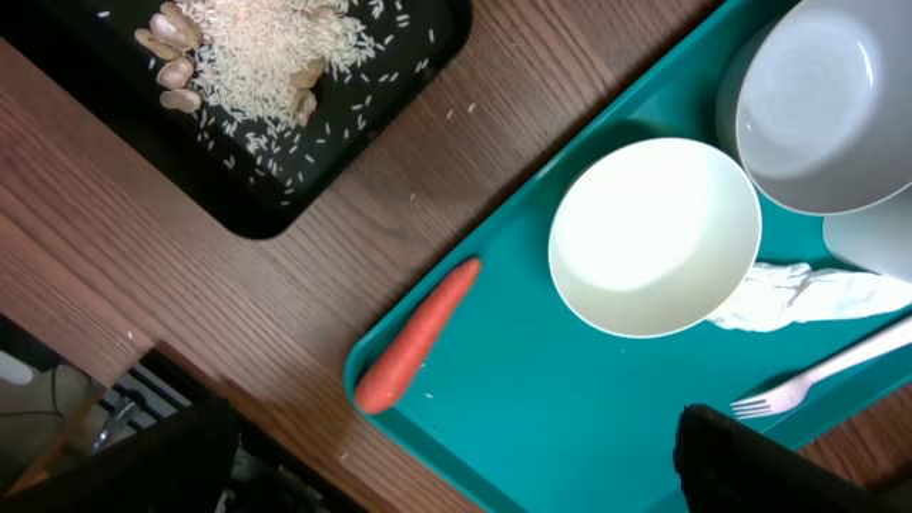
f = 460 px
Q: Measure the width of the small white bowl at (653, 242) from the image. (in centimeters)
A: approx. 11.9 centimeters
Q: Tell me how far into the scene the small white bowl at (653, 242) sits, measured from the camera. (in centimeters)
A: approx. 30.2 centimeters
Q: Does the teal tray at (543, 426) or the orange carrot at (385, 384) sit farther from the camera?
A: the teal tray
